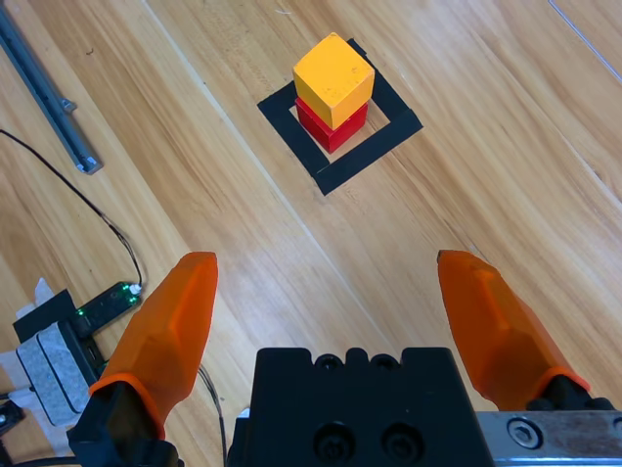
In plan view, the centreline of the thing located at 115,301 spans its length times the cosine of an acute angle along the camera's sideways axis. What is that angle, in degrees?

32

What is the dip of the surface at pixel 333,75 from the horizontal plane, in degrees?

1

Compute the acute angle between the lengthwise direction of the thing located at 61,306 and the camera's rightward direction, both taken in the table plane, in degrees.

33

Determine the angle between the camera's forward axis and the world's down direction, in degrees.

9

